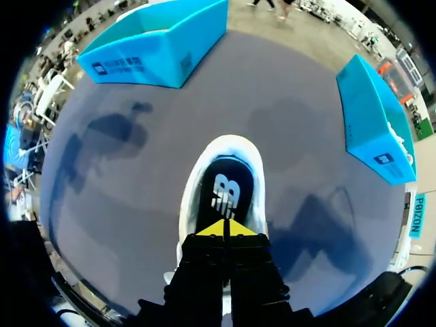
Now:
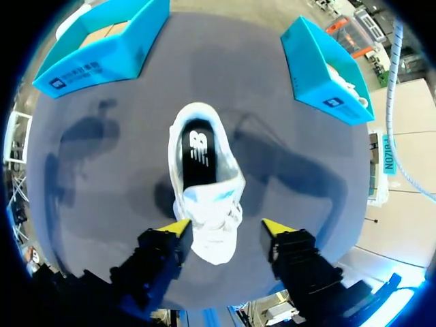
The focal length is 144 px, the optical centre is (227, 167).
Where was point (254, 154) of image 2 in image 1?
[290, 211]
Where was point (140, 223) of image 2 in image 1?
[142, 247]
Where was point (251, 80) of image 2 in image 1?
[304, 121]
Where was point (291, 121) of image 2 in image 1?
[337, 177]
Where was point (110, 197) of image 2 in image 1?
[117, 206]
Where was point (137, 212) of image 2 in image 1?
[141, 233]
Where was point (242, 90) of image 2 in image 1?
[292, 131]
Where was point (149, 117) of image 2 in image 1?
[181, 137]
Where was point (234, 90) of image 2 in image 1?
[283, 130]
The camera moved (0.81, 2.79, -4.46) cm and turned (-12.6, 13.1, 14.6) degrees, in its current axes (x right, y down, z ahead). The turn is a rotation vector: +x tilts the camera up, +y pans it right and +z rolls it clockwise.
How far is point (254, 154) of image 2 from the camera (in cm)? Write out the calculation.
Same point in image 1: (290, 211)
Lens distortion: too large to triangulate
Depth by eye ≈ 30.7 cm
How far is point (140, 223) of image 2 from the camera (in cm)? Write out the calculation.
Same point in image 1: (142, 247)
Lens distortion: too large to triangulate
Depth by eye ≈ 24.2 cm
